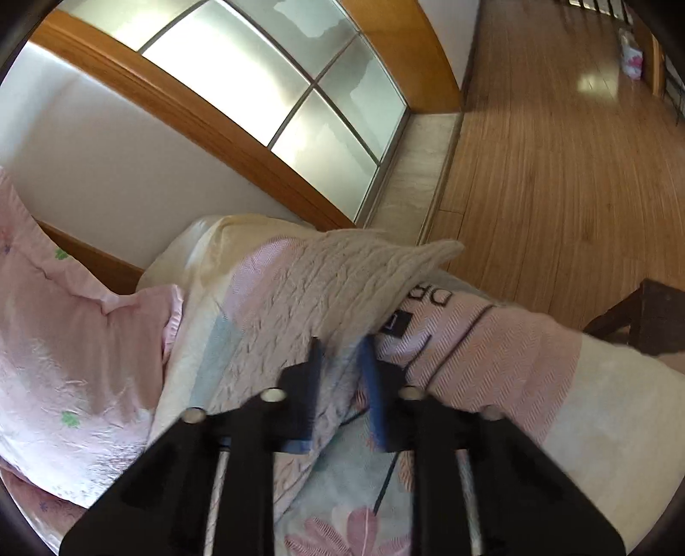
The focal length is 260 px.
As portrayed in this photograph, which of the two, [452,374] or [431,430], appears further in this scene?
[452,374]

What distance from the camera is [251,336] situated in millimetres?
152

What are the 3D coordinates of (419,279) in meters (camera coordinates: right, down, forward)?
(0.037, -0.001, 0.122)

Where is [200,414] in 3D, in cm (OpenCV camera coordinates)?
(-4.4, 4.2, 6.7)

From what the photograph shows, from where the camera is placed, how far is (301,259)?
0.505 ft

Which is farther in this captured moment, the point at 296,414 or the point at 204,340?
the point at 204,340

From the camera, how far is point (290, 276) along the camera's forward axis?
153 mm

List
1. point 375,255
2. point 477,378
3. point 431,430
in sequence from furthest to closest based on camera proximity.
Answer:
point 375,255
point 477,378
point 431,430

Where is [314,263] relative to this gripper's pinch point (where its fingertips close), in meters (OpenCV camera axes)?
(-0.016, -0.047, 0.019)

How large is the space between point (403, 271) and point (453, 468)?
0.088 m

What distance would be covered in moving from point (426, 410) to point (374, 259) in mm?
80

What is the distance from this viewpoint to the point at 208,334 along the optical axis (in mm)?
180

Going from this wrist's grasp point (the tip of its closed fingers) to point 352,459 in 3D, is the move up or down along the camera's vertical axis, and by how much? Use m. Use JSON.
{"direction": "down", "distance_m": 0.045}

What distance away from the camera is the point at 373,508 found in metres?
0.087

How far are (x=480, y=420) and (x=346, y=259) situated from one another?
3.97 inches

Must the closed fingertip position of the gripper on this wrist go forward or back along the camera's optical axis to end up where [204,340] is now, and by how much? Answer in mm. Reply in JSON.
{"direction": "forward", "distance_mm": 51}

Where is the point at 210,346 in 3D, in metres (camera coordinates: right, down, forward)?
(-0.098, 0.048, 0.177)

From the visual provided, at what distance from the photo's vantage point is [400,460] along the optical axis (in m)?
0.091

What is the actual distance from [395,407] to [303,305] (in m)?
0.080

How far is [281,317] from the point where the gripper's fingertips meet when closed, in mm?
41

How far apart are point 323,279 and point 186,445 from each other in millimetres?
104

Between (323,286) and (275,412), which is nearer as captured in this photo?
(275,412)

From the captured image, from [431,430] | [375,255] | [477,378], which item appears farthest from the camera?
[375,255]

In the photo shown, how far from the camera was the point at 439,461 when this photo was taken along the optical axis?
0.167ft

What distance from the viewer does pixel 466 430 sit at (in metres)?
0.064

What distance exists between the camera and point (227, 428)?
0.067 meters
